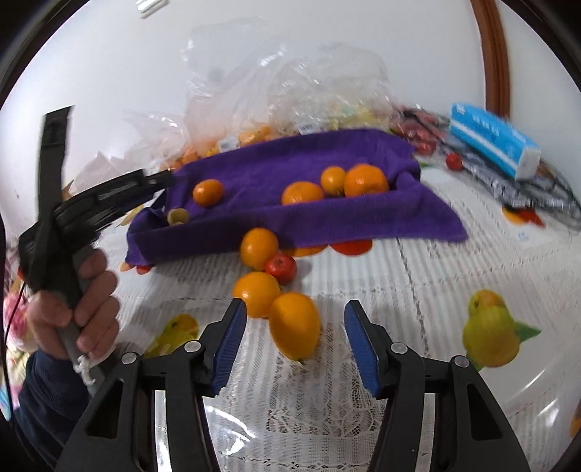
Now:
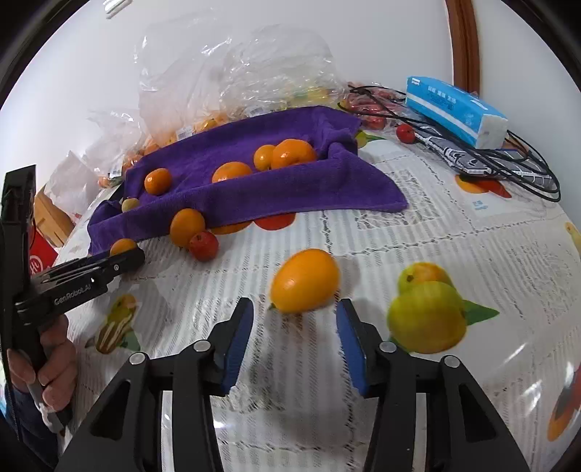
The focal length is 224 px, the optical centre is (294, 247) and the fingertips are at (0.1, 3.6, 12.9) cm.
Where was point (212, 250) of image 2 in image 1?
[291, 274]
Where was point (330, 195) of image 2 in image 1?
[403, 224]
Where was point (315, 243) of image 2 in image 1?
[395, 272]
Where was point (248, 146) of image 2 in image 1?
[303, 165]
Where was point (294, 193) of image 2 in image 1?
[371, 220]
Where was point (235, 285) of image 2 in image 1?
[321, 311]
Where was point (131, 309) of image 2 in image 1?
[193, 333]
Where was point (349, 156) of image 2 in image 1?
[423, 188]
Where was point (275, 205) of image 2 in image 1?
[351, 230]
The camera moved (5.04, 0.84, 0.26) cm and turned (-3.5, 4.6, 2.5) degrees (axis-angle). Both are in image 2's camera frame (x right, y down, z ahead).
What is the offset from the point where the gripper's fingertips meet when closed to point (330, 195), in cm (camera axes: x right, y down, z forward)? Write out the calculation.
In image 1: (403, 224)
Lens distortion: too large to triangulate
Depth by eye: about 17.7 cm
Right of the camera = (x - centre x) * depth / focal length = (330 - 294) * 17.7 / 224 = 2.8 cm
Down from the camera = (y - centre y) * depth / focal length = (195 - 247) * 17.7 / 224 = -4.1 cm
From the fingertips = (right, down, depth) - fingertips = (2.8, -4.1, 17.7) - (0.1, 3.6, 12.9) = (2.7, -7.7, 4.8) cm
Would the fingertips close on that exact spot? no
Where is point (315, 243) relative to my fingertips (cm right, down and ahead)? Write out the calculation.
In image 1: (395, 272)
Lens distortion: too large to triangulate
Depth by eye: about 16.3 cm
Right of the camera = (x - centre x) * depth / focal length = (315 - 294) * 16.3 / 224 = 1.5 cm
Down from the camera = (y - centre y) * depth / focal length = (243 - 247) * 16.3 / 224 = -0.3 cm
From the fingertips = (right, down, depth) - fingertips = (1.5, -0.3, 16.3) - (0.1, 3.6, 12.9) = (1.4, -3.9, 3.4) cm
Would the fingertips close on that exact spot? no
